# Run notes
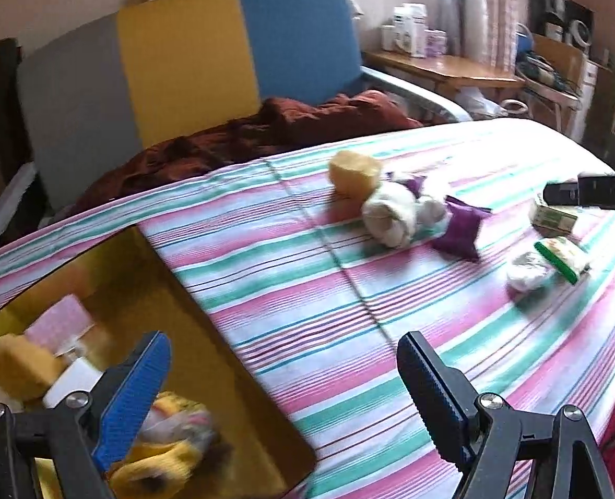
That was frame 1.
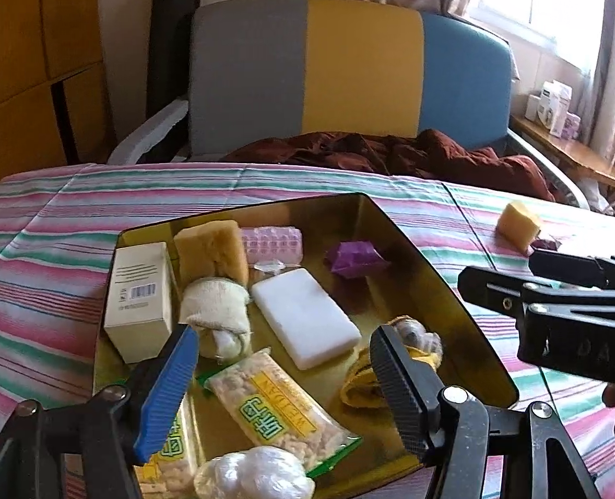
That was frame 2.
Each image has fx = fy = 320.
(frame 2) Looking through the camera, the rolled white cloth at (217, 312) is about twenty-three centimetres away.
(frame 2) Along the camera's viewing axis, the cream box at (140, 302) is twenty-two centimetres out.
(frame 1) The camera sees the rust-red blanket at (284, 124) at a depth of seventy-one centimetres.
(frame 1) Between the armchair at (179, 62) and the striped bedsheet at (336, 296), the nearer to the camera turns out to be the striped bedsheet.
